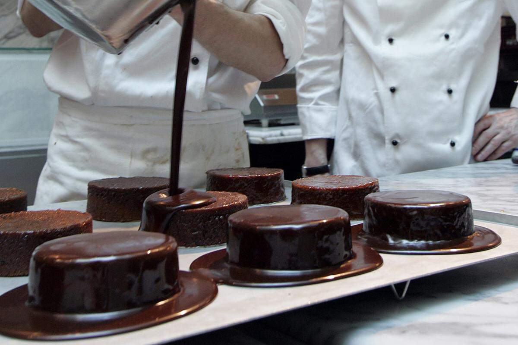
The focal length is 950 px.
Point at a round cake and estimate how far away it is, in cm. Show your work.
Pixel: (103, 272)
Endpoints: (28, 282), (178, 263)
Size in pixels = sqrt((178 - 28)^2 + (282 - 263)^2) = 151 px
Real size ≈ 18.3 cm
Depth = focal length * real size / size in pixels = 950 * 18.3 / 151 = 115.1 cm
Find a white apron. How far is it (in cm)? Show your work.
Pixel: (135, 147)
Endpoints: (48, 155), (245, 136)
Size in pixels = sqrt((245 - 48)^2 + (155 - 136)^2) = 198 px
Real size ≈ 35.4 cm
Depth = focal length * real size / size in pixels = 950 * 35.4 / 198 = 169.8 cm
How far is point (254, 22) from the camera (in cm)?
162.3
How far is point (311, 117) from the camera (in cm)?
226.5
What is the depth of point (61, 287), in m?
1.152
